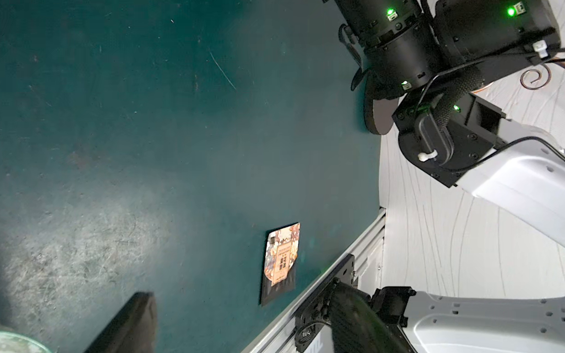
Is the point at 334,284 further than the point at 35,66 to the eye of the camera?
Yes

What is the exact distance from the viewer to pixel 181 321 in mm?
300

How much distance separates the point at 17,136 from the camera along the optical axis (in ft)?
0.53

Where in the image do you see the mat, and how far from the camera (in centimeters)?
(279,261), 42.3 centimeters

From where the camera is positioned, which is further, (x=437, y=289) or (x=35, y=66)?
(x=437, y=289)

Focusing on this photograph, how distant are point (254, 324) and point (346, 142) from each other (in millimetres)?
307

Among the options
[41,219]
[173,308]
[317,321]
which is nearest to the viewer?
[41,219]

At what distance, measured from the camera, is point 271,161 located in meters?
0.38

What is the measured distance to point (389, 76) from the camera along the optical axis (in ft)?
0.88

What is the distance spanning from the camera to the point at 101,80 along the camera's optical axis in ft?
0.63

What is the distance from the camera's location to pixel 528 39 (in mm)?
218

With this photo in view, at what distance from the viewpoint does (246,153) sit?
0.33 meters

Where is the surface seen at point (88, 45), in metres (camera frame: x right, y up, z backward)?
(-0.128, 0.080, -0.180)

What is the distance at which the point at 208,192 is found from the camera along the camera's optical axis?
11.71 inches

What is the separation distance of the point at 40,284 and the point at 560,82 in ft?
2.51

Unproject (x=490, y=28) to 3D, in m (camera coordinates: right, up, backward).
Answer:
(0.144, 0.099, -0.225)

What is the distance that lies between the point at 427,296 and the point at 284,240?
0.743ft

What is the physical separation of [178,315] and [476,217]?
2.121 ft
